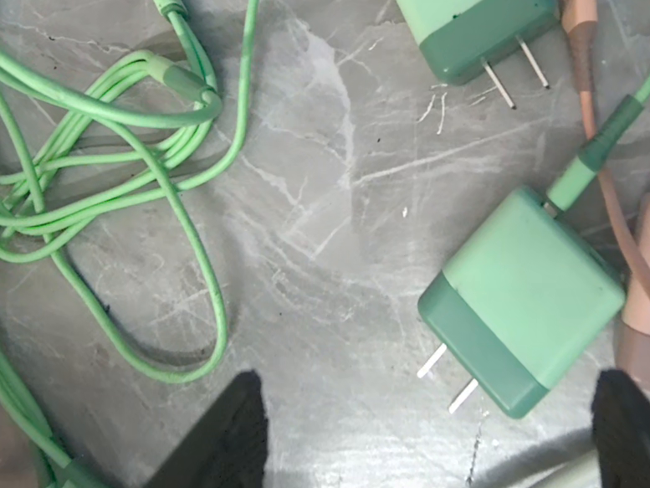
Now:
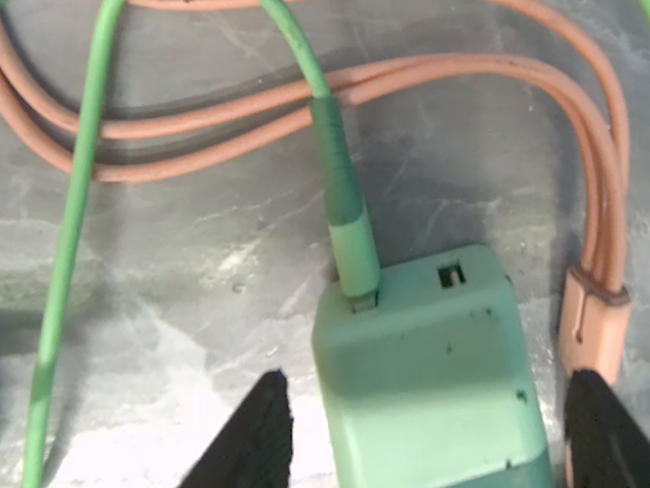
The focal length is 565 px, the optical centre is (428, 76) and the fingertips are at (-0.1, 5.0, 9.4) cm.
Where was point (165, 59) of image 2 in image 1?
out of view
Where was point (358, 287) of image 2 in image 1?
out of view
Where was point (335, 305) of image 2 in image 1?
out of view
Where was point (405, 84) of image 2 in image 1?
out of view
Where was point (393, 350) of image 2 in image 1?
out of view
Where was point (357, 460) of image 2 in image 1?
[412, 6]
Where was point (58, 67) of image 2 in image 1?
out of view
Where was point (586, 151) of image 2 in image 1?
out of view
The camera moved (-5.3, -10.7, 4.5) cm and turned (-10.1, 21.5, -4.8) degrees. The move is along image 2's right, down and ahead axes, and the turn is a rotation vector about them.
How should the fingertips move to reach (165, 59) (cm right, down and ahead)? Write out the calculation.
Match in image 1: out of view, so can't triangulate
Depth ≈ 12.1 cm
Right of the camera = (x − centre x) × depth / focal length = (165 − 428) × 12.1 / 565 = -5.6 cm
Down from the camera = (y − centre y) × depth / focal length = (59 − 76) × 12.1 / 565 = -0.4 cm
From the fingertips = (right, down, depth) − fingertips = (-5.6, -0.4, 12.1) − (-0.1, 5.0, 9.4) = (-5.5, -5.4, 2.7) cm
Between the fingers? no
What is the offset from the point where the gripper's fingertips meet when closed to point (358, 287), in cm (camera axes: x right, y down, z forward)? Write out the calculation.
Match in image 1: out of view, so can't triangulate
Depth ≈ 10.1 cm
Right of the camera ≈ -1.3 cm
Down from the camera ≈ 3.5 cm
From the fingertips = (right, down, depth) − fingertips = (-1.3, 3.5, 10.1) − (-0.1, 5.0, 9.4) = (-1.2, -1.5, 0.7) cm
Between the fingers? maybe
